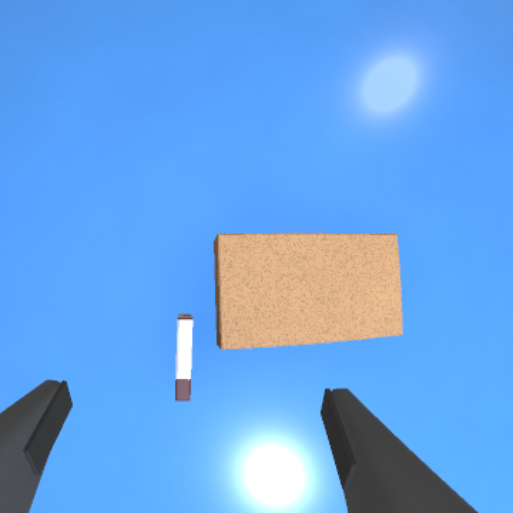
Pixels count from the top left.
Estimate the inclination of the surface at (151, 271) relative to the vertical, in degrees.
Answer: 90°
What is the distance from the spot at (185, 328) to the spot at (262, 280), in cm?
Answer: 5.1 cm
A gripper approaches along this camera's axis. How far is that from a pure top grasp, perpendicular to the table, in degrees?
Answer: 13°
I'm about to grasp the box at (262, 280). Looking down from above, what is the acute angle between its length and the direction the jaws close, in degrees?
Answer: 2°
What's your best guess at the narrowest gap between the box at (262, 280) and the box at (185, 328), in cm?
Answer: 1.4 cm
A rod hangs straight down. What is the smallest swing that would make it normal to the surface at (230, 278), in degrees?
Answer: 0°
